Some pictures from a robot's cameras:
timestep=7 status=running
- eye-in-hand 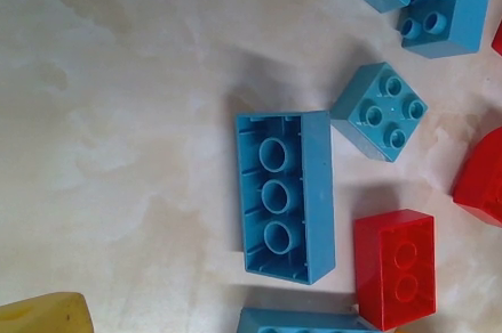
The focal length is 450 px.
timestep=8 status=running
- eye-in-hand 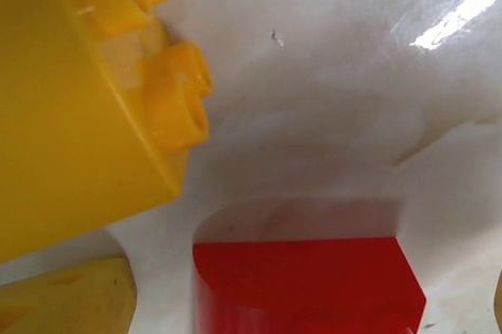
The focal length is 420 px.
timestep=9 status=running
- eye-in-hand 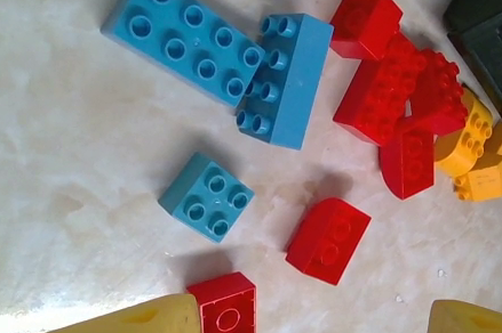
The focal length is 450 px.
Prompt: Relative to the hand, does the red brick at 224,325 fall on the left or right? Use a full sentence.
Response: Horizontally, the red brick at 224,325 is offset from the gripper to the left.

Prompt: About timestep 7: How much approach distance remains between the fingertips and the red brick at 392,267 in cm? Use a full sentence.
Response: The axial distance from the jaws to the red brick at 392,267 is 9.1 centimeters.

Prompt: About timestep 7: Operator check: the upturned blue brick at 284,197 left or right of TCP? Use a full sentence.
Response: For alignment with the upturned blue brick at 284,197, the direction of travel is left.

